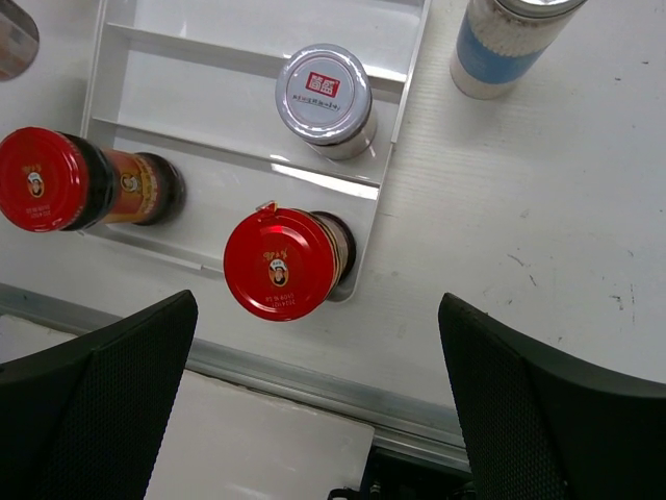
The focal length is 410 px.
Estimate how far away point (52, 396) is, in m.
0.074
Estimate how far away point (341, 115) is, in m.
0.258
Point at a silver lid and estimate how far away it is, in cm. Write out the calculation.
Location: (323, 88)
Edge pixels: (289, 59), (359, 130)
Apparent size = √((359 - 289)² + (130 - 59)²) = 100 px
Actual size ≈ 6.5 cm
Distance from the camera = focal length · actual size / apparent size = 410 · 6.5 / 100 = 26.6 cm
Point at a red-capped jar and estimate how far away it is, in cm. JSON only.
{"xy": [60, 182], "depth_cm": 25.2}
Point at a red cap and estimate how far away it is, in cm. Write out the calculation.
Location: (278, 252)
Edge pixels: (239, 224), (319, 304)
Apparent size = √((319 - 239)² + (304 - 224)²) = 113 px
Actual size ≈ 6.3 cm
Distance from the camera = focal length · actual size / apparent size = 410 · 6.3 / 113 = 22.9 cm
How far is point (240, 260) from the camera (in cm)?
23.2
